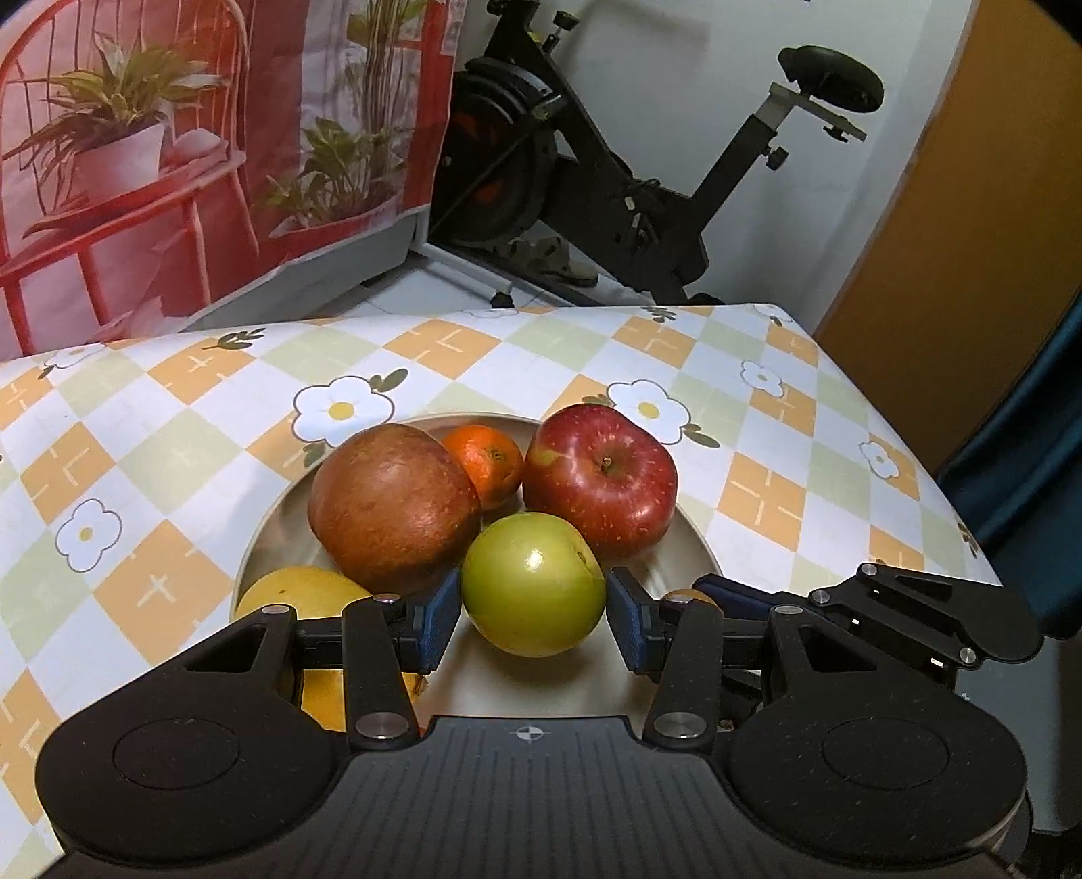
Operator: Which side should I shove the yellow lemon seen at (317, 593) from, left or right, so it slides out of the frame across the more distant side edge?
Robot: left
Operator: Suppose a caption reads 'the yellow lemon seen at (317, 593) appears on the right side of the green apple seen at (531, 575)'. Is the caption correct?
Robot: no
